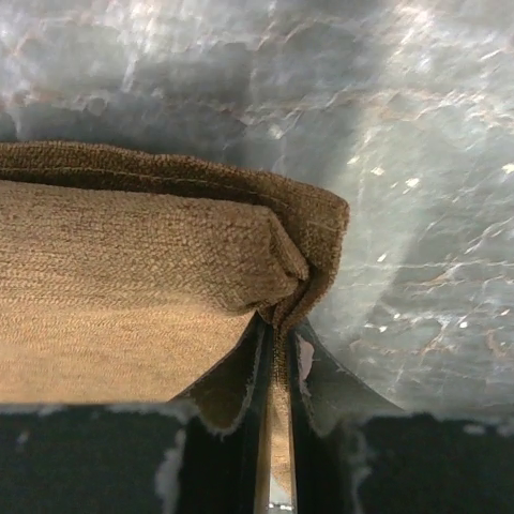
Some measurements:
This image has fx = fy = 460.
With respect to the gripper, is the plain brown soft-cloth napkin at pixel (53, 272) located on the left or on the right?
left
